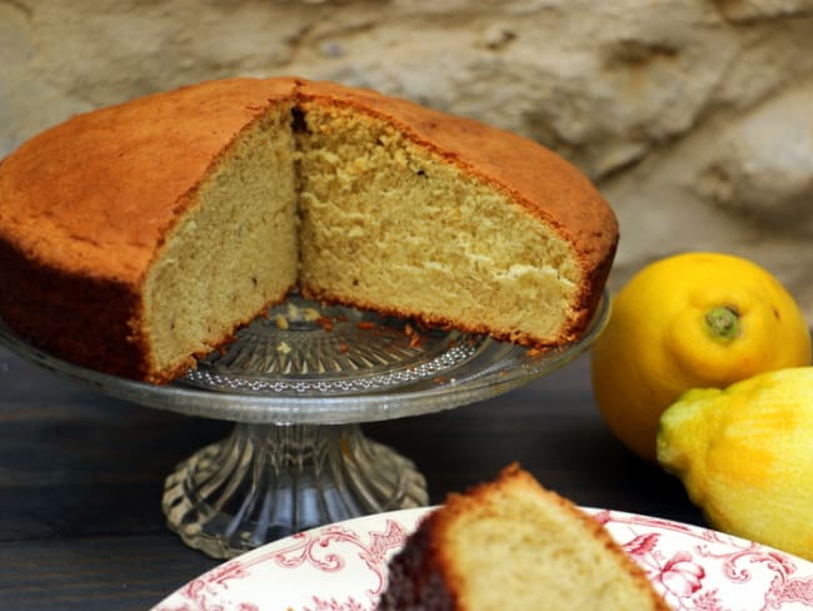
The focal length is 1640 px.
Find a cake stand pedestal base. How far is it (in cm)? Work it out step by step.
Location: (283, 486)
Edge pixels: (163, 503), (413, 466)
Span in pixels = √((413 - 163)² + (503 - 466)²) = 253 px
Physical span ≈ 10.0 cm
Depth = focal length · physical span / span in pixels = 1640 · 10.0 / 253 = 64.8 cm
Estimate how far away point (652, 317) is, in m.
0.639
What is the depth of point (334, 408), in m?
0.551
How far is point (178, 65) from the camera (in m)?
0.747
